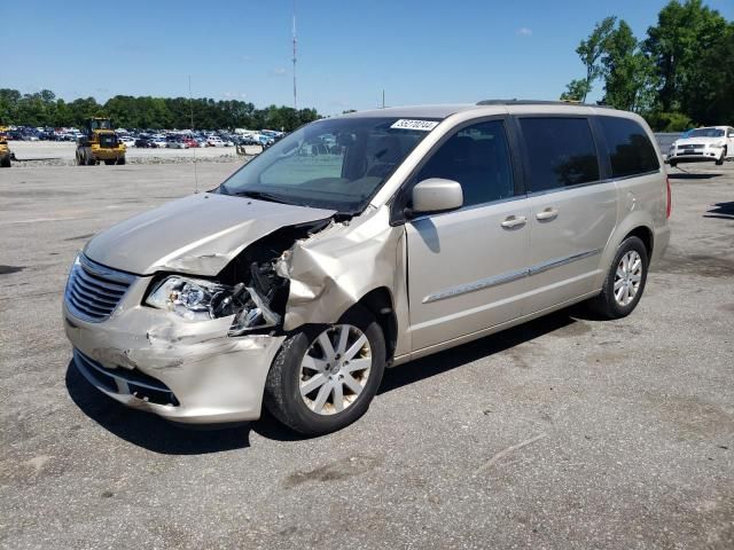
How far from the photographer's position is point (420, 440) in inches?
137

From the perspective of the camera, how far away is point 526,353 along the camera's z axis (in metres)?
4.85

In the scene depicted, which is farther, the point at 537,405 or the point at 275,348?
the point at 537,405

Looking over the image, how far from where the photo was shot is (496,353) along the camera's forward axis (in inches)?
190

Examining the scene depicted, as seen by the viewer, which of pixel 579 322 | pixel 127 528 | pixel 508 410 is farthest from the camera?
pixel 579 322

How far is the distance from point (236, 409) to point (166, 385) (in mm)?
355

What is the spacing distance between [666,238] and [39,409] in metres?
5.41

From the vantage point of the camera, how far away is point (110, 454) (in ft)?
10.8

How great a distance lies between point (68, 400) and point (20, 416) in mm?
282

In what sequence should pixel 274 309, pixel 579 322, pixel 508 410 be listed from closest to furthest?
1. pixel 274 309
2. pixel 508 410
3. pixel 579 322

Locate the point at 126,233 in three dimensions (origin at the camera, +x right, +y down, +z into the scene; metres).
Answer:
(-1.37, -0.24, 3.62)

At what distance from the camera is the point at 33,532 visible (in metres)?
2.66

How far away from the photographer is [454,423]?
12.1ft

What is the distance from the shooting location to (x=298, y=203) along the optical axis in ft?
12.7

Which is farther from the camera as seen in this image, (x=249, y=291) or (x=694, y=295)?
(x=694, y=295)

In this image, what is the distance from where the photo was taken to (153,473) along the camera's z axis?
3.12 m

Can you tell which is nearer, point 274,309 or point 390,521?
point 390,521

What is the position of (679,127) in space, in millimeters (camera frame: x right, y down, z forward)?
(30694, -14474, 62469)

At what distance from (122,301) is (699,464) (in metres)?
3.04

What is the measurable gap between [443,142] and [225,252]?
155 cm

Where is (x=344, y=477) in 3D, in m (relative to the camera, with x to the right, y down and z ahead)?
(-0.11, 0.99, 3.10)

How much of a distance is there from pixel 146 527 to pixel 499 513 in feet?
5.03

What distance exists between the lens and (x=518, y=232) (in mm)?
4297
